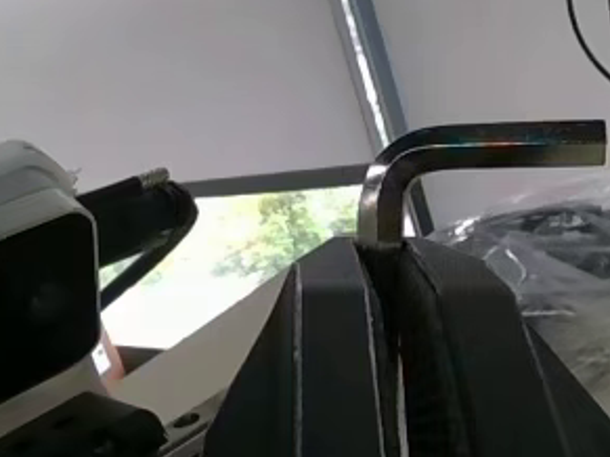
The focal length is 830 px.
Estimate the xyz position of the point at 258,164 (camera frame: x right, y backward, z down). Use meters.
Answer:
(-0.058, -1.041, -0.080)

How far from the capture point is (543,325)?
0.55 metres

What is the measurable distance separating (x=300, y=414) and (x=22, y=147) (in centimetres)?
12.4

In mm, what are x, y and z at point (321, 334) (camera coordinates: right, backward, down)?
(1, -75, 10)

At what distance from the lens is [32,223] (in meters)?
0.16

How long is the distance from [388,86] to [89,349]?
73.5cm

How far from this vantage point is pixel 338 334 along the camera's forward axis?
0.245ft

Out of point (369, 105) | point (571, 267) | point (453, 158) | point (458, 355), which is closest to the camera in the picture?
point (458, 355)

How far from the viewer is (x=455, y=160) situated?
101 mm

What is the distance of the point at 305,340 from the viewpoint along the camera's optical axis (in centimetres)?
7.5

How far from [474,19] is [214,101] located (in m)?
0.37

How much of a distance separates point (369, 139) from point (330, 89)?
0.07 meters

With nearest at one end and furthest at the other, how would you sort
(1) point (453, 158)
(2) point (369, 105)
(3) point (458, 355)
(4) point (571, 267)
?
(3) point (458, 355)
(1) point (453, 158)
(4) point (571, 267)
(2) point (369, 105)

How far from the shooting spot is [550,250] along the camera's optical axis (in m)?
0.60

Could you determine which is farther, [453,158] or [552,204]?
[552,204]

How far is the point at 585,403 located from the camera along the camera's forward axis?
71mm

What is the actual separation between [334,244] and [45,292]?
9.2cm

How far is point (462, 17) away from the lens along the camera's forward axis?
0.80 meters

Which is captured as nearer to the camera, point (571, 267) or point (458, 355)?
point (458, 355)

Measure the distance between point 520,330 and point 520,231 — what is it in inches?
21.92

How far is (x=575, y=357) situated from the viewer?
1.731ft

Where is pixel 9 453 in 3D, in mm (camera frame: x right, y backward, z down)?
(-61, -169, 47)
